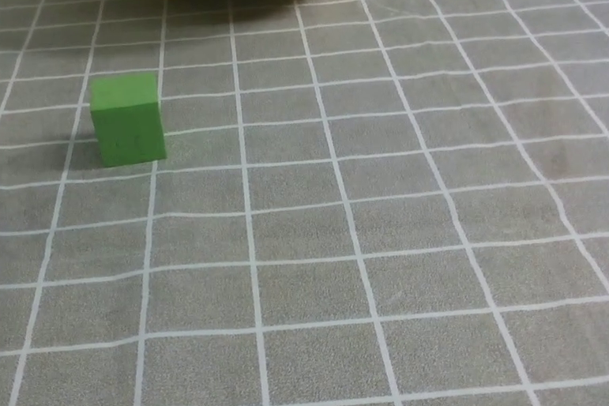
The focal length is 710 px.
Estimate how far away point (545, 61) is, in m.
0.452
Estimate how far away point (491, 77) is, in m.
0.443
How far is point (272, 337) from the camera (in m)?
0.298
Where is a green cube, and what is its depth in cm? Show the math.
Position in the image: (124, 94)
Edge pixels: (120, 75), (132, 163)
Size in pixels = sqrt((132 - 120)^2 + (163 - 75)^2) = 89 px
Real size ≈ 4.9 cm
Depth = focal length * real size / size in pixels = 710 * 4.9 / 89 = 39.1 cm
